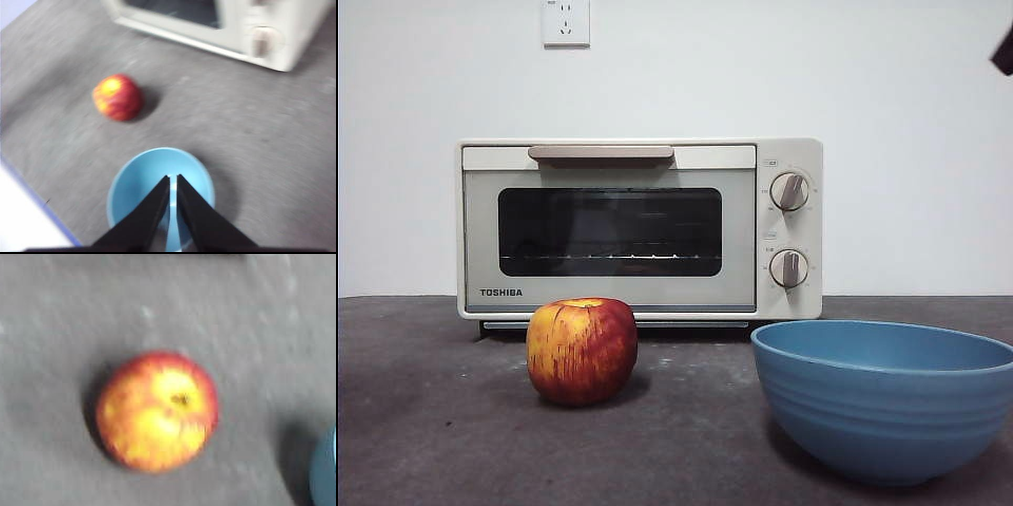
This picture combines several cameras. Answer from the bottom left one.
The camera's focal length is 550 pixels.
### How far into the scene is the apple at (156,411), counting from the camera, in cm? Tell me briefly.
The apple at (156,411) sits 31.6 cm from the camera.

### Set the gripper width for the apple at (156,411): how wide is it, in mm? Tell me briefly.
The apple at (156,411) is roughly 69 mm across.

